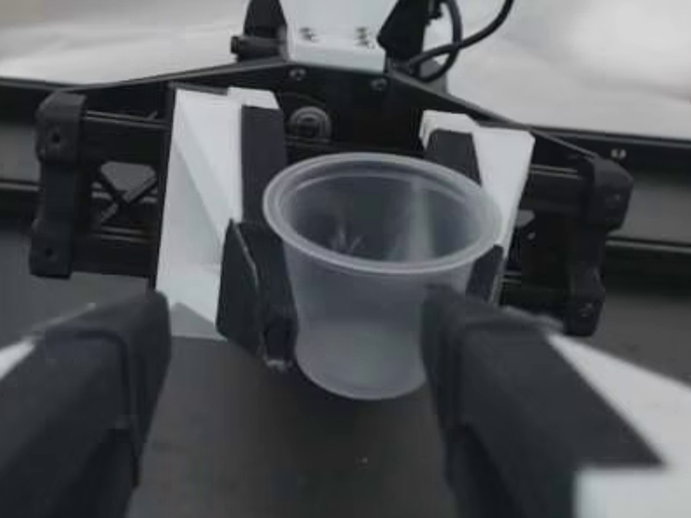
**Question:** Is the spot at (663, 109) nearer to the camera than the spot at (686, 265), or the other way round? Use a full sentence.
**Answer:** Of the two, the spot at (686, 265) and the spot at (663, 109), the one nearest the camera is the spot at (686, 265).

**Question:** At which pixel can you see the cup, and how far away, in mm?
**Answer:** (378, 280), 211 mm

